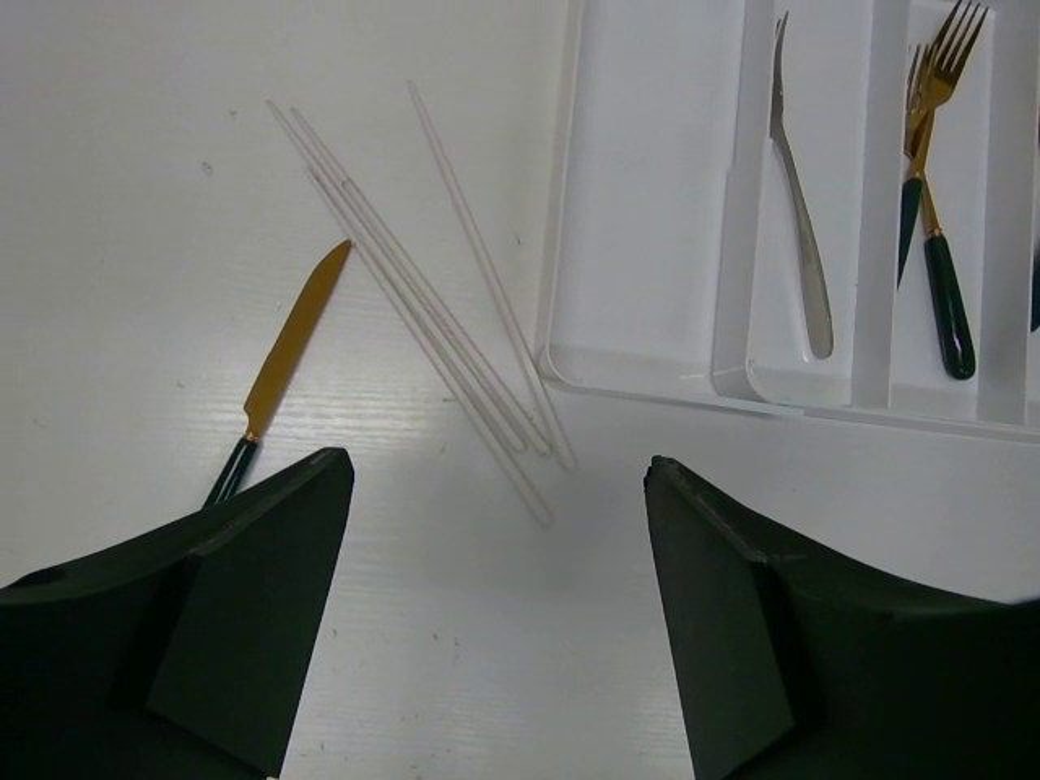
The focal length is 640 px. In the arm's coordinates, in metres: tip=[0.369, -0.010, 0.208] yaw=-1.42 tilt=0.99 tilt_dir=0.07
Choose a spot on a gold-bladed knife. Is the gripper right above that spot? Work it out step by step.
Gold-bladed knife: at (283, 358)
Spot straight below the gripper: (467, 465)
Gap right in the image: about -0.098 m
Gap up in the image: about 0.055 m
Image right, in the arm's axes = (cos(yaw), sin(yaw)) = (cos(-1.42), sin(-1.42)) = (0.150, -0.989)
Image up, in the arm's axes = (-sin(yaw), cos(yaw)) = (0.989, 0.150)
Move = gap right * image right + gap up * image up = -0.098 * (0.150, -0.989) + 0.055 * (0.989, 0.150) = (0.040, 0.105) m
Goal = tip + move = (0.369, -0.010) + (0.040, 0.105) = (0.409, 0.095) m
Distance to move = sqrt(0.040^2 + 0.105^2) = 0.112 m
Lined up (within 0.02 m)? 0.112 >= 0.02, so no
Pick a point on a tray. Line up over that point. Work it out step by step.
Tray: at (673, 299)
Spot straight below the gripper: (467, 465)
Gap right in the image: about 0.113 m
Gap up in the image: about 0.092 m
Image right, in the arm's axes = (cos(yaw), sin(yaw)) = (cos(-1.42), sin(-1.42)) = (0.150, -0.989)
Image up, in the arm's axes = (-sin(yaw), cos(yaw)) = (0.989, 0.150)
Move = gap right * image right + gap up * image up = 0.113 * (0.150, -0.989) + 0.092 * (0.989, 0.150) = (0.108, -0.098) m
Goal = tip + move = (0.369, -0.010) + (0.108, -0.098) = (0.477, -0.108) m
Distance to move = sqrt(0.108^2 + (-0.098)^2) = 0.146 m
Lined up already (within 0.02 m)? 0.146 >= 0.02, so no
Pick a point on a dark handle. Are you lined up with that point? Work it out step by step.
Dark handle: at (951, 317)
Spot straight below the gripper: (467, 465)
Gap right in the image: about 0.273 m
Gap up in the image: about 0.085 m
Image right, in the arm's axes = (cos(yaw), sin(yaw)) = (cos(-1.42), sin(-1.42)) = (0.150, -0.989)
Image up, in the arm's axes = (-sin(yaw), cos(yaw)) = (0.989, 0.150)
Move = gap right * image right + gap up * image up = 0.273 * (0.150, -0.989) + 0.085 * (0.989, 0.150) = (0.125, -0.257) m
Goal = tip + move = (0.369, -0.010) + (0.125, -0.257) = (0.494, -0.267) m
Distance to move = sqrt(0.125^2 + (-0.257)^2) = 0.286 m
Lined up (within 0.02 m)? 0.286 >= 0.02, so no
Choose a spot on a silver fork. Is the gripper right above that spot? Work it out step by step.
Silver fork: at (810, 267)
Spot straight below the gripper: (467, 465)
Gap right in the image: about 0.191 m
Gap up in the image: about 0.113 m
Image right, in the arm's axes = (cos(yaw), sin(yaw)) = (cos(-1.42), sin(-1.42)) = (0.150, -0.989)
Image up, in the arm's axes = (-sin(yaw), cos(yaw)) = (0.989, 0.150)
Move = gap right * image right + gap up * image up = 0.191 * (0.150, -0.989) + 0.113 * (0.989, 0.150) = (0.140, -0.172) m
Goal = tip + move = (0.369, -0.010) + (0.140, -0.172) = (0.509, -0.182) m
Distance to move = sqrt(0.140^2 + (-0.172)^2) = 0.222 m
Lined up (within 0.02 m)? 0.222 >= 0.02, so no
